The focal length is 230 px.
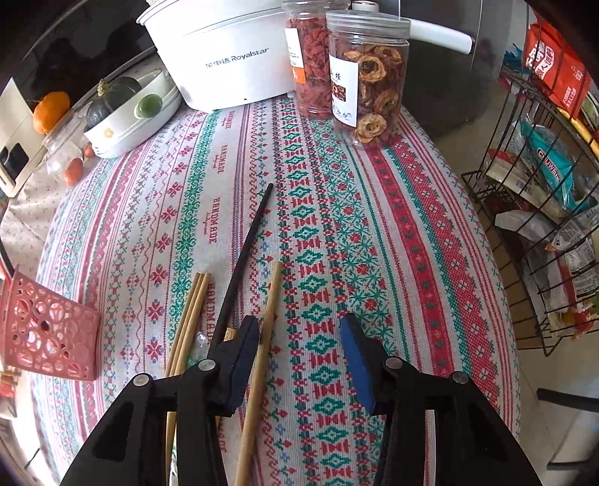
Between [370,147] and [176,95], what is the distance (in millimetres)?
275

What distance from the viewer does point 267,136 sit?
19.5 cm

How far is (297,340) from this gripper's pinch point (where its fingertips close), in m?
0.009

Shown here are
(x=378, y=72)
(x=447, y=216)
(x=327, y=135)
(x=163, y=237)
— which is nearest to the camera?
(x=378, y=72)

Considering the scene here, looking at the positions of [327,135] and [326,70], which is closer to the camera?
[326,70]

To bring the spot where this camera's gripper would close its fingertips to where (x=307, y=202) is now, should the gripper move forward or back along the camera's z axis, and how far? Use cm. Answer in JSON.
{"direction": "forward", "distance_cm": 3.1}

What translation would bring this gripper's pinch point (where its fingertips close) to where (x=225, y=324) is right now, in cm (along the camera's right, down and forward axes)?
(-4.6, 0.0, 0.0)

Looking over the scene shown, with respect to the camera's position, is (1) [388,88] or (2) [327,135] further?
(2) [327,135]

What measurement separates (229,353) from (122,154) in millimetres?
332

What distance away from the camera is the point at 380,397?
0.064 meters

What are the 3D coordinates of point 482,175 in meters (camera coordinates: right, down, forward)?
(0.255, -0.123, 0.233)

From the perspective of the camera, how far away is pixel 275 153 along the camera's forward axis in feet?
0.608

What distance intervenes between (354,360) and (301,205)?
0.359 ft

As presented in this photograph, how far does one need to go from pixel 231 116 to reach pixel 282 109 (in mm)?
60

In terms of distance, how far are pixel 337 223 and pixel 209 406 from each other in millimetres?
128

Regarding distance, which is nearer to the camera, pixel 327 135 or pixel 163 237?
pixel 163 237

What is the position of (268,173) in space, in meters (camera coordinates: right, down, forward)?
(-0.026, -0.072, 0.176)

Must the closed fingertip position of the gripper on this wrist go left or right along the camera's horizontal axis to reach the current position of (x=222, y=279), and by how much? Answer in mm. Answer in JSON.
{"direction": "left", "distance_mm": 53}

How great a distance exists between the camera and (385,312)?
0.403 feet

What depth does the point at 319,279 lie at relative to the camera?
13.6 cm

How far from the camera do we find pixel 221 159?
0.192m

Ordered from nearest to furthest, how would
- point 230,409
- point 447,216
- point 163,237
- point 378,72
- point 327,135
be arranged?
point 230,409
point 378,72
point 447,216
point 163,237
point 327,135

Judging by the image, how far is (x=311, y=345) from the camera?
0.121 m

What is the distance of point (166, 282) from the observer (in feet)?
0.491

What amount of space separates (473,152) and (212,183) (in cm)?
80.3

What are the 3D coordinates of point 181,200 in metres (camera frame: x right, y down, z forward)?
(-0.106, -0.055, 0.179)

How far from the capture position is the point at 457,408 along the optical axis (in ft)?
0.165
